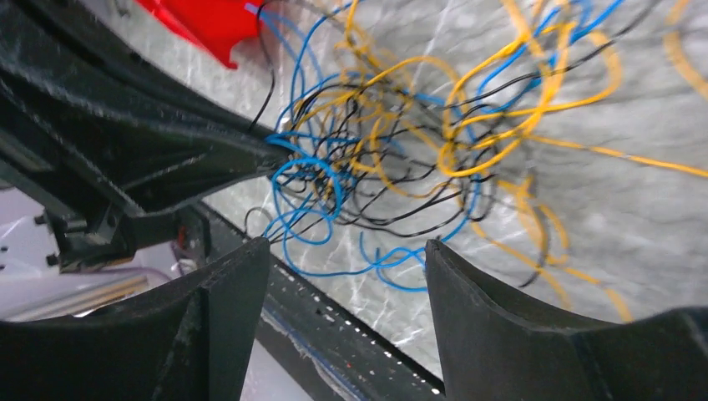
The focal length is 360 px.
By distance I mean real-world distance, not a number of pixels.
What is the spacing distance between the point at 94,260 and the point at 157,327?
1.459 ft

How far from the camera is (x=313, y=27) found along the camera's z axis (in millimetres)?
242

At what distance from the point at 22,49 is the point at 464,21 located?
17.3 cm

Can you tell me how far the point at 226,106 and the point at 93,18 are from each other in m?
0.207

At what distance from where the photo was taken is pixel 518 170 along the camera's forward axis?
0.166 m

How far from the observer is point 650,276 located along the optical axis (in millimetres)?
138

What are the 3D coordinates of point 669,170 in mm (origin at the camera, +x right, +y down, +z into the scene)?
(110, -10, 127)

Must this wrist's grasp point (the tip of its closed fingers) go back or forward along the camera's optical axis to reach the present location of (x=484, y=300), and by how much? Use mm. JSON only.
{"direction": "back", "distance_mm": 68}

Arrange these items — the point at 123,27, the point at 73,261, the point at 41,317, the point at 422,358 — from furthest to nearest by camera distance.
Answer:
the point at 41,317 > the point at 123,27 > the point at 73,261 > the point at 422,358

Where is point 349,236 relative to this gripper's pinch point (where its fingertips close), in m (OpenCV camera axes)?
(-0.002, 0.008, 0.113)

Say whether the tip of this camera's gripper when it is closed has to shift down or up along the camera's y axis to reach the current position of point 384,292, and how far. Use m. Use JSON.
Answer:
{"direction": "down", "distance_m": 0.046}

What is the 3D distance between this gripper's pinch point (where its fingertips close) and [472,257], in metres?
0.080

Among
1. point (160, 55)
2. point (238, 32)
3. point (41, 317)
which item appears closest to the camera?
point (238, 32)

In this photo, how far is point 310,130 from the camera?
10.46 inches

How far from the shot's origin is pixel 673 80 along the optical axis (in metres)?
0.122

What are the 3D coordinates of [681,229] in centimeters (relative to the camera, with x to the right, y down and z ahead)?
(11.5, 1.1, 12.8)

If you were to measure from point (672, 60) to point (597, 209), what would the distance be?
0.057m

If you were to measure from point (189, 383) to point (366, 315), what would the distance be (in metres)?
0.199

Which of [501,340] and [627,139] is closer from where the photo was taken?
[501,340]

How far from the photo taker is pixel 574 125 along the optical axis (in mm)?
145

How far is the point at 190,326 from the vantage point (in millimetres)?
80

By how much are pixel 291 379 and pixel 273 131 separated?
11.53 inches

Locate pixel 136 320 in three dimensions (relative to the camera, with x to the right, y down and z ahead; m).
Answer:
(-0.039, 0.021, 0.063)

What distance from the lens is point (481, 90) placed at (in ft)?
0.557

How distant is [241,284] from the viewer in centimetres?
11.2

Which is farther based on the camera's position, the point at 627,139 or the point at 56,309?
the point at 56,309

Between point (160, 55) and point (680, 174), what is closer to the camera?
point (680, 174)
